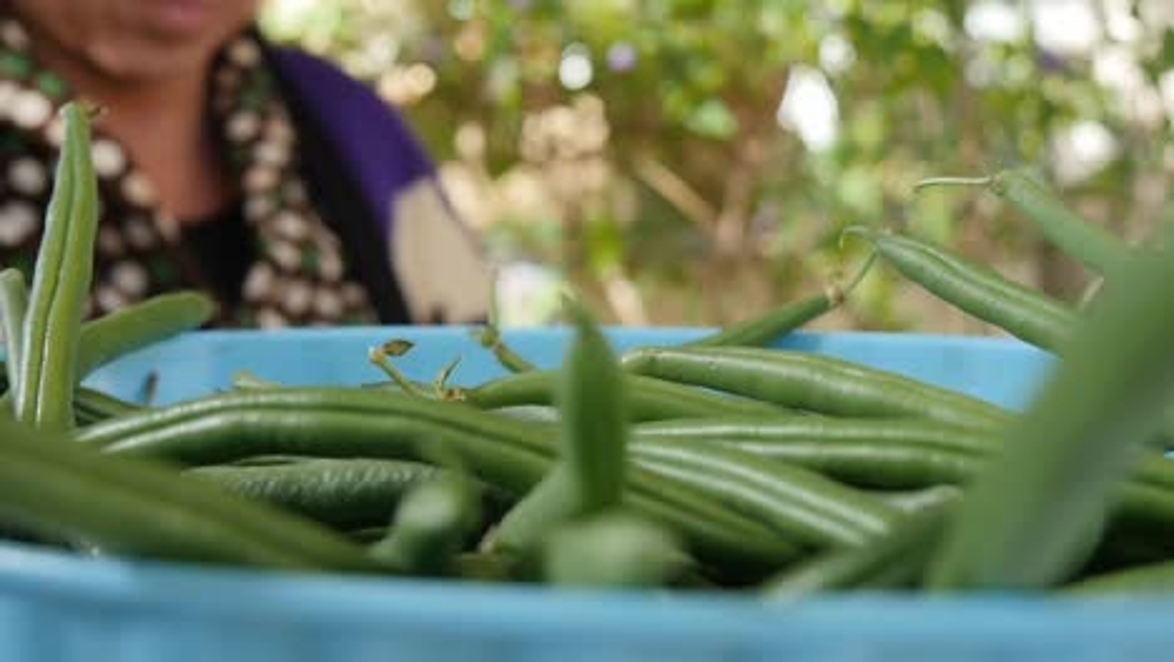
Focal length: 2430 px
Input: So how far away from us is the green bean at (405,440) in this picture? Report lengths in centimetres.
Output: 40.1 centimetres.
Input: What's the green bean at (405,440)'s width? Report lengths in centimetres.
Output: 0.9 centimetres.
